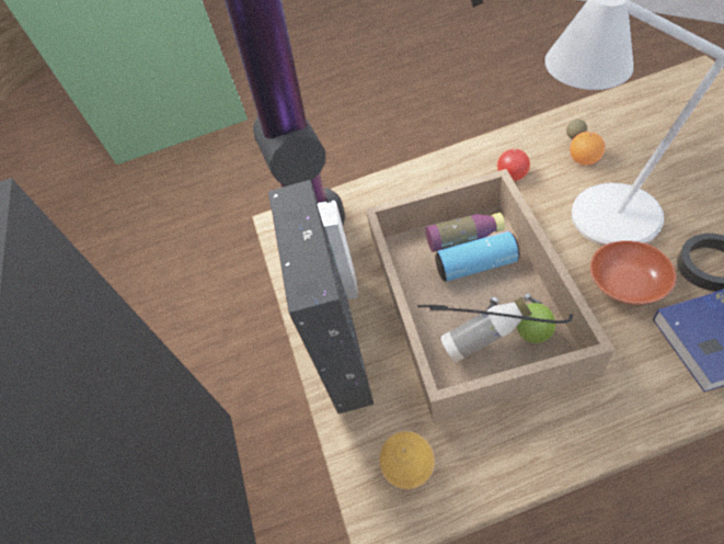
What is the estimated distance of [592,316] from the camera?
75.9cm

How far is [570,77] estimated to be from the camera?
0.71 m

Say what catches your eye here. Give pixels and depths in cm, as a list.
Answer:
- bowl (632, 272): 87.4 cm
- bottle (483, 330): 78.0 cm
- can (477, 256): 88.2 cm

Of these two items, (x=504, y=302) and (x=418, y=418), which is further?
(x=504, y=302)

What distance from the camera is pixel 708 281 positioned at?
825 mm

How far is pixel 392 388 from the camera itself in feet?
2.69

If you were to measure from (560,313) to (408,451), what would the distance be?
0.34 metres

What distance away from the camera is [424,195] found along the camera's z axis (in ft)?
3.11

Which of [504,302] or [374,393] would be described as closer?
[374,393]

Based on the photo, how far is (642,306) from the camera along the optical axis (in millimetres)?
839

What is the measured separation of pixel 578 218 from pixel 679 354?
0.28 meters

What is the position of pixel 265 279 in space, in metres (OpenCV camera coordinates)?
(-0.363, 0.028, 2.006)

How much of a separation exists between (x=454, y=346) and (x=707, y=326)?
1.194ft

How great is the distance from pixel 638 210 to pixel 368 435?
0.60 meters

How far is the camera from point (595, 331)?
0.74 meters

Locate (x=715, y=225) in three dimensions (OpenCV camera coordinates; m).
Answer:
(0.599, -0.078, 0.909)

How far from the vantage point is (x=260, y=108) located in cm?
81.6
